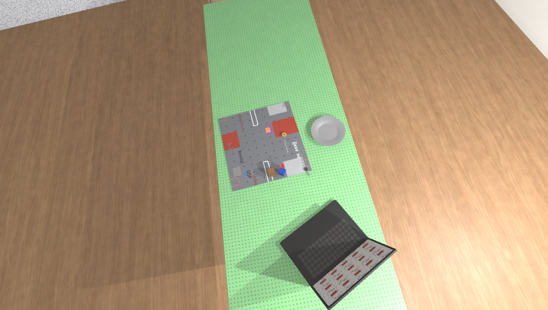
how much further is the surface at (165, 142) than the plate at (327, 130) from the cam Just about 76.5 centimetres.
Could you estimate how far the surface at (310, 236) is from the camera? That's 118.1 centimetres.
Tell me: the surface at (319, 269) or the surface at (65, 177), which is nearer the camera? Closer: the surface at (319, 269)
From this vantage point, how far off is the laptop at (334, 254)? Looks like 114.6 centimetres.
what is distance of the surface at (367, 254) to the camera Depth: 105.0 centimetres.
